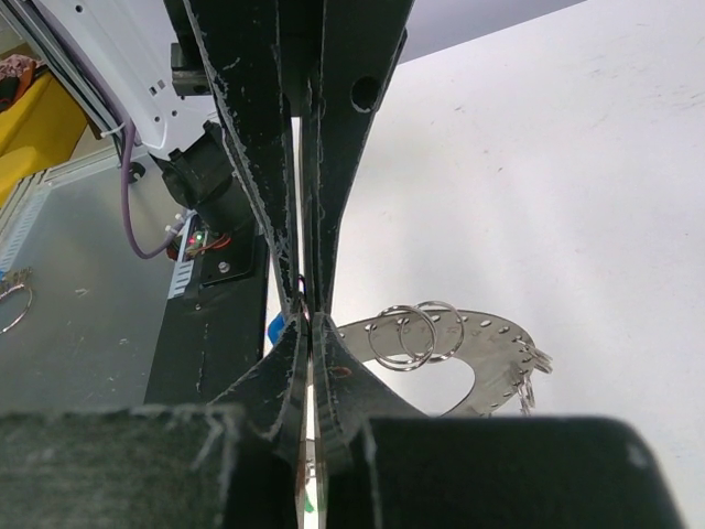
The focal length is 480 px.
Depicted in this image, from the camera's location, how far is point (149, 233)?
2.184 ft

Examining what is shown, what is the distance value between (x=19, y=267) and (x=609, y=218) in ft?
2.674

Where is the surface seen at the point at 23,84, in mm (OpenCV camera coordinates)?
(-2017, -1107, 2748)

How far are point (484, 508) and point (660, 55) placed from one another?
27.03 inches

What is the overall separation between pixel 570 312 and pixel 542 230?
9.3 centimetres

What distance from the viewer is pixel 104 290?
615 mm

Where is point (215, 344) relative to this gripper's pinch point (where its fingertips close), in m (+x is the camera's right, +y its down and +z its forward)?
(-0.134, 0.066, 0.347)

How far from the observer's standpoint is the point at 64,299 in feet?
2.069

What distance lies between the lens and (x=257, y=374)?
94 mm

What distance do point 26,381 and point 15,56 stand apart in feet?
10.629

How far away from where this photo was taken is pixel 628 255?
42.4 centimetres

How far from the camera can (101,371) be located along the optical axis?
524 mm

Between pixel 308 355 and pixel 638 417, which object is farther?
pixel 638 417

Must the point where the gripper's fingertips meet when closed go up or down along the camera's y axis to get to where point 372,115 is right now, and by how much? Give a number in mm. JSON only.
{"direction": "up", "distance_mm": 59}

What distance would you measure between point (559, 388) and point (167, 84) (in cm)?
45.1

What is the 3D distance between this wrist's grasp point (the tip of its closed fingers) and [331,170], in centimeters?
4.8

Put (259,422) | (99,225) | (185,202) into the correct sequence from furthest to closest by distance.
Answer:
(99,225)
(185,202)
(259,422)

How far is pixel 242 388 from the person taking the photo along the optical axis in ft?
0.284

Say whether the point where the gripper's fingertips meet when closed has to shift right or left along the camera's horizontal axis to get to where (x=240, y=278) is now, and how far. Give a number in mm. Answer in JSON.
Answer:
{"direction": "left", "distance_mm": 118}

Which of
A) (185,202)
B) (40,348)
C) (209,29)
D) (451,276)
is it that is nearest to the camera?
(209,29)

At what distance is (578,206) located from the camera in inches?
18.53

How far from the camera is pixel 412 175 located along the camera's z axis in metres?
0.571

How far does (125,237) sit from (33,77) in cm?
291.0

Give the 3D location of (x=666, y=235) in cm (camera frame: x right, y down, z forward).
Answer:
(26.7, -2.5, 42.5)

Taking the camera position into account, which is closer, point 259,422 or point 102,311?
point 259,422

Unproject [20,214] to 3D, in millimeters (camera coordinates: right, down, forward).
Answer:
(-616, -93, 830)

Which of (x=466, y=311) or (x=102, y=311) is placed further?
(x=102, y=311)
